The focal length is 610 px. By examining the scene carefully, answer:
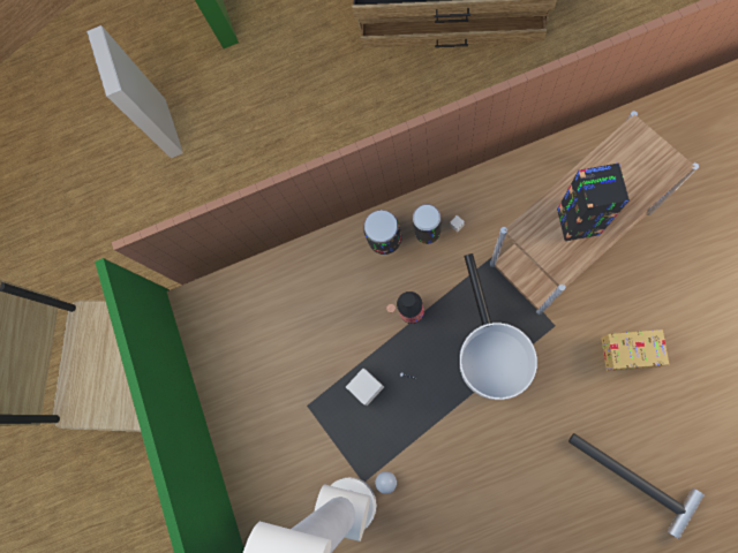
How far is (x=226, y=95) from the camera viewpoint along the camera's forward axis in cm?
278.0

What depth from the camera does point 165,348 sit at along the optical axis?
1.435m

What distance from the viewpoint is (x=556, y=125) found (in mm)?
1711

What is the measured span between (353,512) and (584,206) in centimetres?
74.8

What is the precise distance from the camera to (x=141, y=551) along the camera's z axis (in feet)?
7.746

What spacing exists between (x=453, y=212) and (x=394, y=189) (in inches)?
9.17

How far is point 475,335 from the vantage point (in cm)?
145.6

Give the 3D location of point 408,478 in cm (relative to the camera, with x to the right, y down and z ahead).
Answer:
(9.3, 47.2, 141.5)

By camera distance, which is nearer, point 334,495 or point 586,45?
point 334,495

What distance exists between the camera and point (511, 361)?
56.85 inches

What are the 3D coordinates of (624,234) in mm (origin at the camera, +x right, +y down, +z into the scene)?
(618, -102, 1468)

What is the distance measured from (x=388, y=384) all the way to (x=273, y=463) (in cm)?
33.4

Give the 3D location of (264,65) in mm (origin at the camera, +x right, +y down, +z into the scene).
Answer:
(-481, -974, 2793)

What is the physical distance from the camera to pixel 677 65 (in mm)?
1633

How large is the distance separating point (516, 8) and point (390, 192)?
46.93 inches

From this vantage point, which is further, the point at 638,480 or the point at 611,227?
the point at 638,480

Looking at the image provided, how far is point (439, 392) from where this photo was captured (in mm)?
1451

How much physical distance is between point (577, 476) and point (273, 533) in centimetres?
82.0

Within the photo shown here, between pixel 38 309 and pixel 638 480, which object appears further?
pixel 38 309

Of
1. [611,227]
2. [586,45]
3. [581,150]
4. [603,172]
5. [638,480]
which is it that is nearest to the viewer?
[603,172]

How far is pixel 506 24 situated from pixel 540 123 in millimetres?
1244

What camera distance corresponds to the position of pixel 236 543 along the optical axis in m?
1.393

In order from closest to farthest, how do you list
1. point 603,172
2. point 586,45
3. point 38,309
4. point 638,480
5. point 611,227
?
point 603,172, point 611,227, point 638,480, point 38,309, point 586,45
